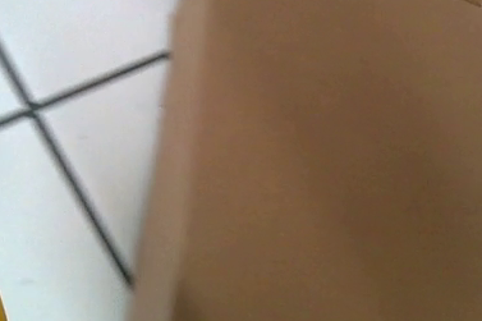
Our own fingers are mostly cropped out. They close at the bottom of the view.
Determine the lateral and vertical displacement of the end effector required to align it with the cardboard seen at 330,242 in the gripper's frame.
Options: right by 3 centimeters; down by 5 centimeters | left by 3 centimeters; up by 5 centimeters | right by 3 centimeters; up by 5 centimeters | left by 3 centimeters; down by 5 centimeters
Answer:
right by 3 centimeters; down by 5 centimeters
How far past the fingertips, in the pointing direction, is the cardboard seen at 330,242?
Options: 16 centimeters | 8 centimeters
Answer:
8 centimeters
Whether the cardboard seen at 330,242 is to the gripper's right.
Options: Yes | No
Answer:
Yes
